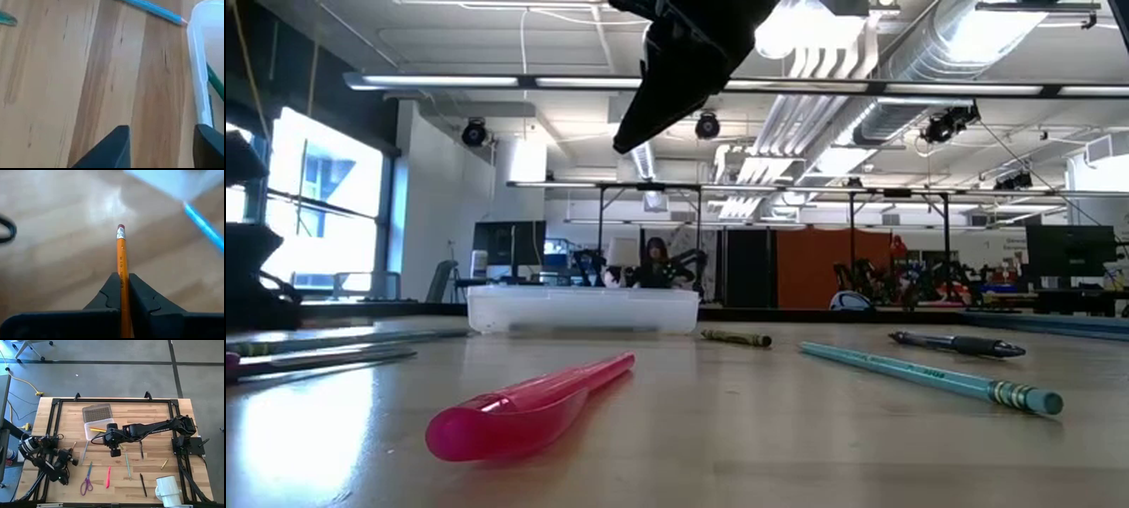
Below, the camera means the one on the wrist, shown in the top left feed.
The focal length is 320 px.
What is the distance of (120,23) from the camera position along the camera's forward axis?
284 mm

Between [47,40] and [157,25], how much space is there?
0.326 ft

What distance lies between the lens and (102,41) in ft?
0.91

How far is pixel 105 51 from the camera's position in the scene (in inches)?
10.79

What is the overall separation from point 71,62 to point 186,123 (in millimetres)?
110

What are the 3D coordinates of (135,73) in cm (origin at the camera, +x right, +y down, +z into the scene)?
(2.0, -0.9, 27.3)

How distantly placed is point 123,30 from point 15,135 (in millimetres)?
125

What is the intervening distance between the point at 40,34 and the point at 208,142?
21.0 centimetres

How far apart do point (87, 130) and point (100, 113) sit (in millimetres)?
17

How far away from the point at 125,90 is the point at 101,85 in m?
0.02

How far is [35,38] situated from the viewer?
0.27 meters

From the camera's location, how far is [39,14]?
27.3cm

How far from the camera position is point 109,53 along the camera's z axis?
274 millimetres

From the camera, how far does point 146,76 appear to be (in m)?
0.27

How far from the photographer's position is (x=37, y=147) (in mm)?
244

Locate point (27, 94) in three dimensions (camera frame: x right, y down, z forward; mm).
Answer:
(-66, 8, 253)

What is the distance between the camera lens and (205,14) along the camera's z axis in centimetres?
28.2

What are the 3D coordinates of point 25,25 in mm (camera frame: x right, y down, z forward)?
(-72, -48, 268)
